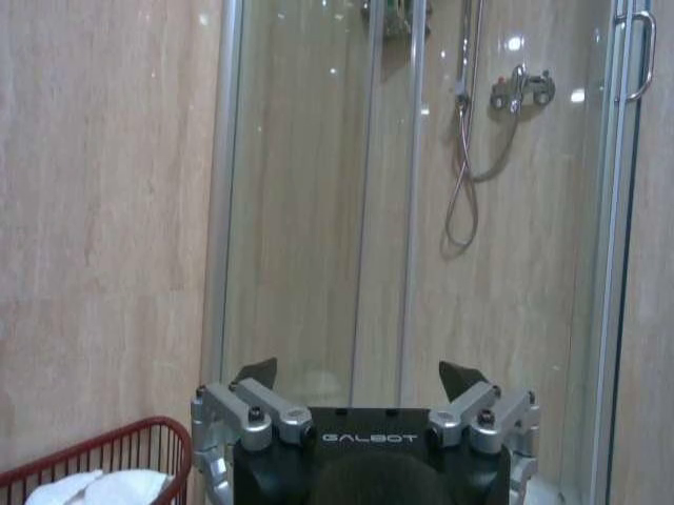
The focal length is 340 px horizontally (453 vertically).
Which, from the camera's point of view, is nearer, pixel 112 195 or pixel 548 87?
pixel 112 195

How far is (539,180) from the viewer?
47.40 inches

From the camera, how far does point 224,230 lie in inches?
30.76

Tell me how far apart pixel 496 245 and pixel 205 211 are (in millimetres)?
1005

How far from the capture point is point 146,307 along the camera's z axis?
65.7 centimetres

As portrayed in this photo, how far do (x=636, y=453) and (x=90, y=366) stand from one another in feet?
4.77

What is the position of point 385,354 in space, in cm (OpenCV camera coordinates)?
(8.0, 14.1, 62.5)

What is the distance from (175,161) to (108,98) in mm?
135

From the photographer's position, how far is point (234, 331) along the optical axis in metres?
0.80

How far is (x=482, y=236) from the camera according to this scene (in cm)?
128.3

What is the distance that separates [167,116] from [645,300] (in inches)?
53.98

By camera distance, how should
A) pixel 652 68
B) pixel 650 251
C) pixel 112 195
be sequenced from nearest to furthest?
1. pixel 112 195
2. pixel 652 68
3. pixel 650 251

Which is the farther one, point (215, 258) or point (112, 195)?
point (215, 258)

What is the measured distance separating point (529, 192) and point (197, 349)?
1131mm

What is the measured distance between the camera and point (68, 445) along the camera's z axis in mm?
563

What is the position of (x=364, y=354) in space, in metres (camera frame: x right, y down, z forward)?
(0.042, 0.142, 0.628)

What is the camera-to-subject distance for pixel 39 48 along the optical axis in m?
0.50

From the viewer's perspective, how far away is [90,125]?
0.56m

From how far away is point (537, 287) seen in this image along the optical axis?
1.19 metres

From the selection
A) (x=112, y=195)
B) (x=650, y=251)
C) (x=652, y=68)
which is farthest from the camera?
(x=650, y=251)

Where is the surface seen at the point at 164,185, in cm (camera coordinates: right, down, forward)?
(-34.6, -9.4, 67.0)

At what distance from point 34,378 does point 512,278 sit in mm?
1296

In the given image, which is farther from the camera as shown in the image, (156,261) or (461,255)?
(461,255)
